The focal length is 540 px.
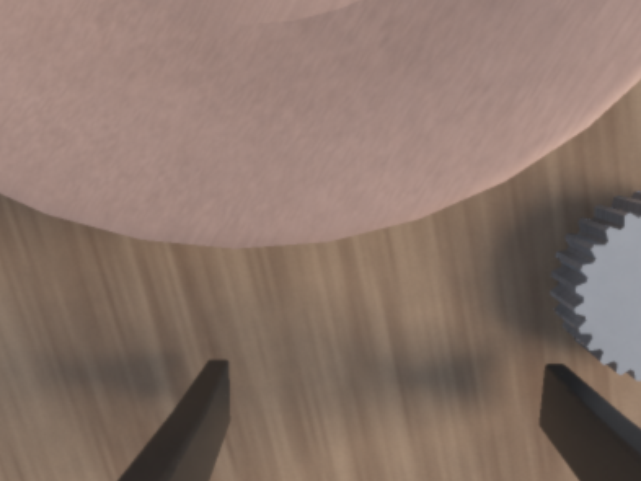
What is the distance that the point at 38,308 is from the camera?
15.2 cm

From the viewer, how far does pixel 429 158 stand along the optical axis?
124 millimetres

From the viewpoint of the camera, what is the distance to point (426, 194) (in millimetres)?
122

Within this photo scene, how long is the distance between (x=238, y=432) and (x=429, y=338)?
0.063 meters

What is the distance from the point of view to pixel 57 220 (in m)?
0.147

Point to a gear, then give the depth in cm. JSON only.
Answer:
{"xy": [632, 271], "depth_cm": 13.4}

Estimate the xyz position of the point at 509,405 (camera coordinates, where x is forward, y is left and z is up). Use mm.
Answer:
(158, -56, -49)

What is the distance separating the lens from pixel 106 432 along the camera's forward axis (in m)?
0.160

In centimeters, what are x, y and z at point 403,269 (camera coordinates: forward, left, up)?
(15.0, -2.3, -0.8)

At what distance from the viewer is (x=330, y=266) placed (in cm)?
15.0

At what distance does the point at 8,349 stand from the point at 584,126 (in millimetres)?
162

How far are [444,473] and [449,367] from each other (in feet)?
0.114

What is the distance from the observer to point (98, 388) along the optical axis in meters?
0.157

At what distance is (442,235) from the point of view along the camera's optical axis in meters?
0.148
